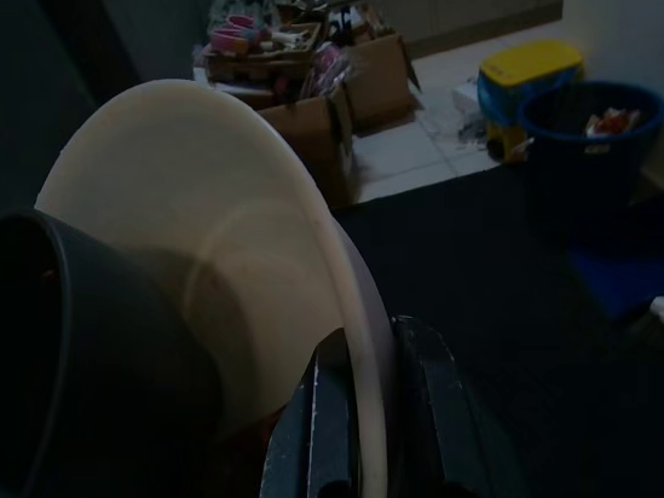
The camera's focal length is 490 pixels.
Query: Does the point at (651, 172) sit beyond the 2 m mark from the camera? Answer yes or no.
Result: No
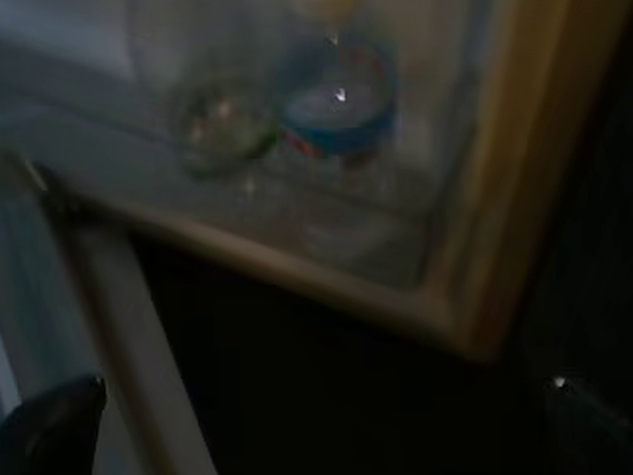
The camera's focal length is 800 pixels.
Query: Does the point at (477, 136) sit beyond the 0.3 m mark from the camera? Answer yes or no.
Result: Yes
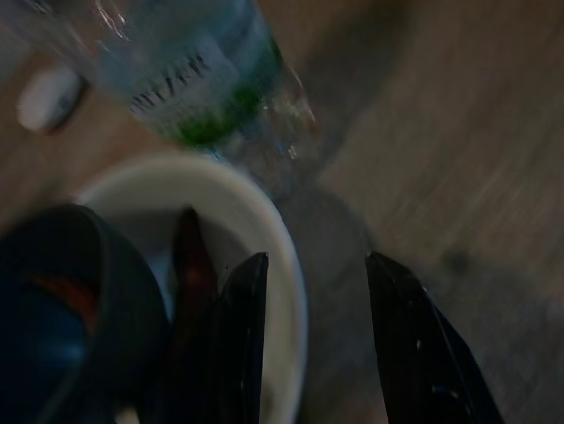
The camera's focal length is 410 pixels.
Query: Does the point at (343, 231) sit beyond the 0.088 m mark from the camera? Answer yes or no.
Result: Yes
